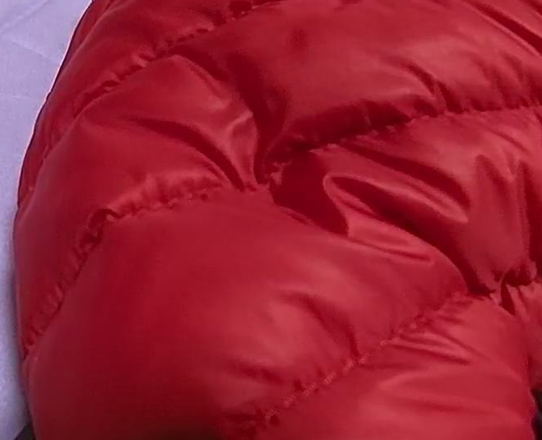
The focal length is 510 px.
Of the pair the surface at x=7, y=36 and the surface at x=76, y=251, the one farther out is the surface at x=7, y=36.
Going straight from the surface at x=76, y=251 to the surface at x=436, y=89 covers 0.061 metres.
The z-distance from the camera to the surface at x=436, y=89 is 0.075 metres.
